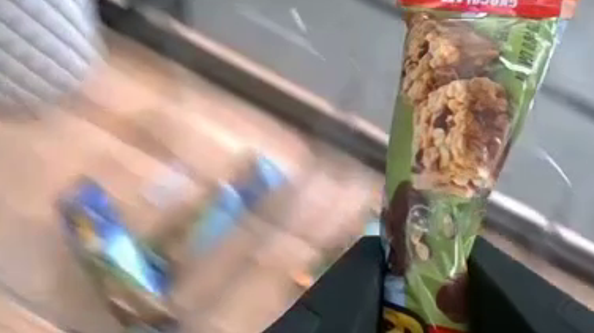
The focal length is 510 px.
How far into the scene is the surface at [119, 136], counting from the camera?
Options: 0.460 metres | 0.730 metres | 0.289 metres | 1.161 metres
0.460 metres
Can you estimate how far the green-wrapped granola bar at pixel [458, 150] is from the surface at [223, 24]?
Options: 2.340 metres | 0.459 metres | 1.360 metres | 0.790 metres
0.459 metres
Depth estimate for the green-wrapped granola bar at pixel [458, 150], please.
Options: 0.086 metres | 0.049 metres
0.086 metres
